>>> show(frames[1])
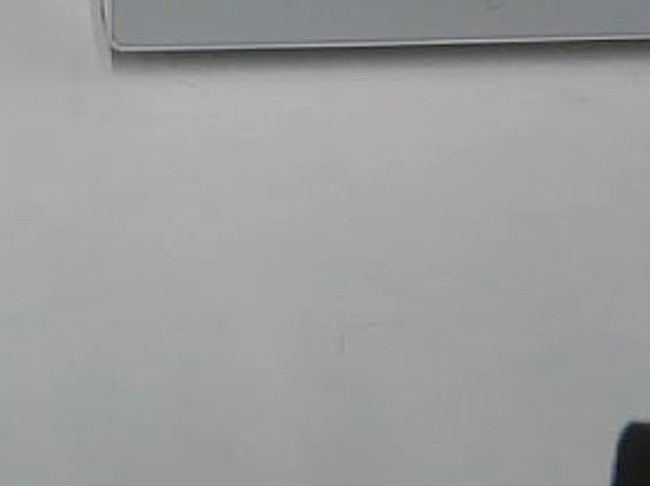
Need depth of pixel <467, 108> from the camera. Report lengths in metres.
0.541 metres

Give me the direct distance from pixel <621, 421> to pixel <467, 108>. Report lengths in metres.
0.166 metres

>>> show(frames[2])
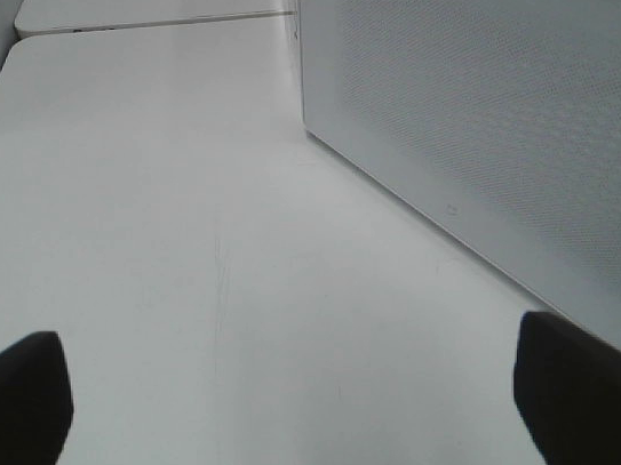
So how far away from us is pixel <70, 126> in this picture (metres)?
0.575 metres

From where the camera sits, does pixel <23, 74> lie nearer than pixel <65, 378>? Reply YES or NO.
NO

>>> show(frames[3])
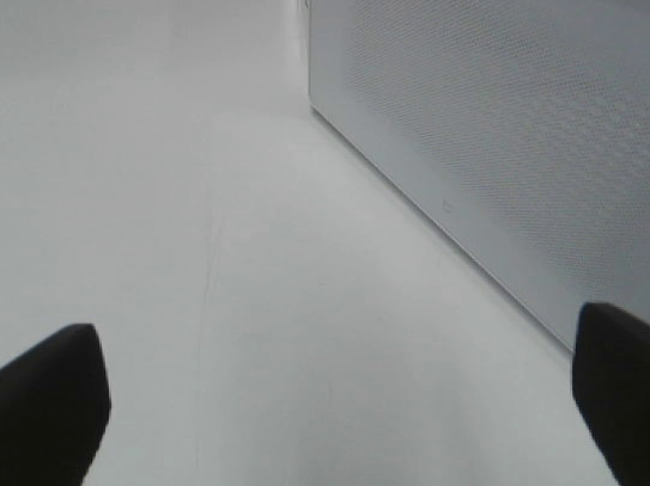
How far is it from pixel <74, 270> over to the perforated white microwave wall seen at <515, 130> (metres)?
0.315 metres

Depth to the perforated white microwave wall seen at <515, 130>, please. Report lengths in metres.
0.334 metres

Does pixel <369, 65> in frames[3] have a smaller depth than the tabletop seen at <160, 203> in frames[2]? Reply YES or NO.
YES

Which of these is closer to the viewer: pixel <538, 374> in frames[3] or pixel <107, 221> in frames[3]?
pixel <538, 374> in frames[3]

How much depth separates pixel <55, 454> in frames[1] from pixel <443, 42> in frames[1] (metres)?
0.153 metres

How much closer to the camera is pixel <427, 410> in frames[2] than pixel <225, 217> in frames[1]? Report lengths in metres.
0.104 metres

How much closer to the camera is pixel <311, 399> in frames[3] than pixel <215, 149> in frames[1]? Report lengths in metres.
0.125 metres

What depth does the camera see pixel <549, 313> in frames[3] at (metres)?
0.390 metres

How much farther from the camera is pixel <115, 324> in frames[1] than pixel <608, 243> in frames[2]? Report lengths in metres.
0.097 metres

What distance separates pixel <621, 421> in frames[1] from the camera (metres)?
0.443 metres

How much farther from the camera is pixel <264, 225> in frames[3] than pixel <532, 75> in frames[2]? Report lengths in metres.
0.140 metres

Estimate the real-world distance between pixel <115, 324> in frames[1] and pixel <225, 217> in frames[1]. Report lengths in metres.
0.072 metres

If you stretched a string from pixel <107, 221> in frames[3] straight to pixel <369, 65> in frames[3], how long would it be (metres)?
0.231 metres

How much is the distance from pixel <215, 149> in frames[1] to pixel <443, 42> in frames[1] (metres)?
0.125 metres

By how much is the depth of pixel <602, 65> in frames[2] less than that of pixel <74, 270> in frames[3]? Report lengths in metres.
0.146 metres

